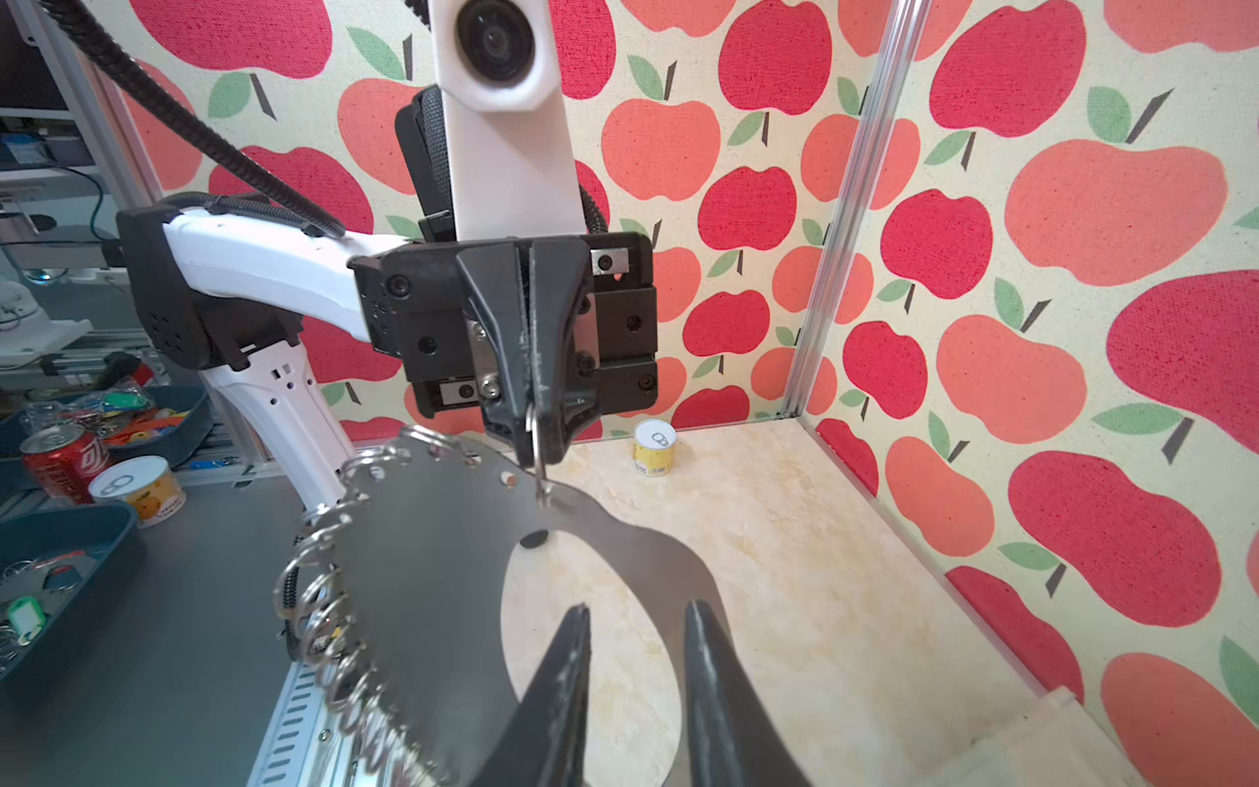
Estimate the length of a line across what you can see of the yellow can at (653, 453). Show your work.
Physical size ~ 9.5 cm
Endpoints: (652, 476), (656, 419)
Size in the image = sqrt((656 - 652)**2 + (476 - 419)**2) = 57 px
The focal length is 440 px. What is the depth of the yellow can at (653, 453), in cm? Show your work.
Distance = focal length * physical size / size in the image = 440 * 9.5 / 57 = 73.3 cm
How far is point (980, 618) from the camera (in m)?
0.605
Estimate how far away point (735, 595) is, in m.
0.600
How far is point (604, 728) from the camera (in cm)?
46.3
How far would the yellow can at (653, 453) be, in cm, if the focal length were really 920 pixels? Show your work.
Distance = focal length * physical size / size in the image = 920 * 9.5 / 57 = 153.3 cm
